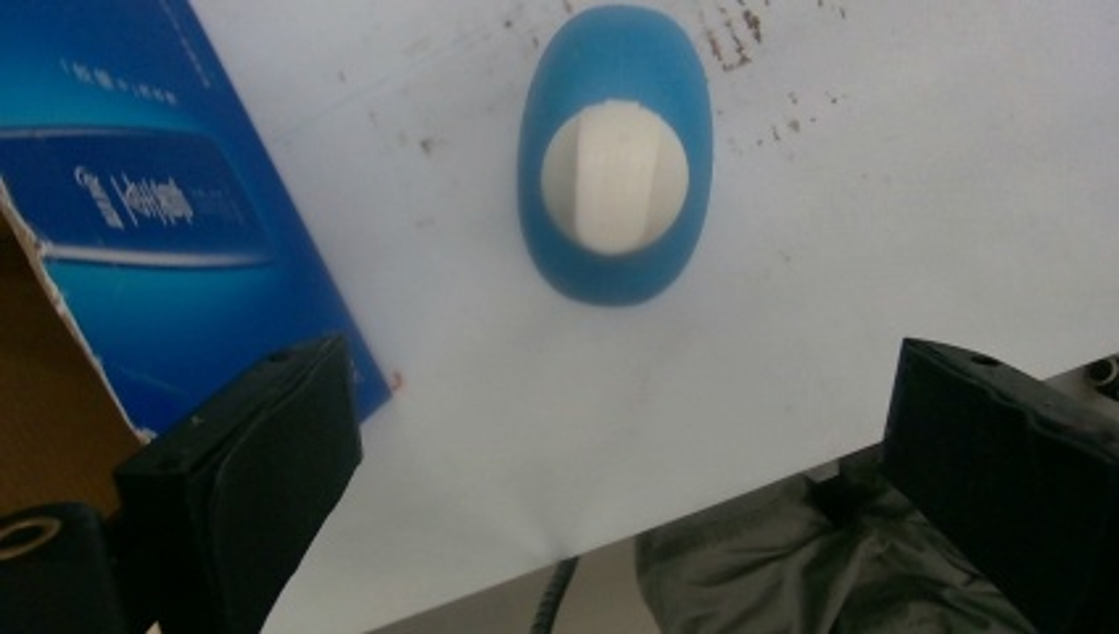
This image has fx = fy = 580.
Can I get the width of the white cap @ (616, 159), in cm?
3.2 centimeters
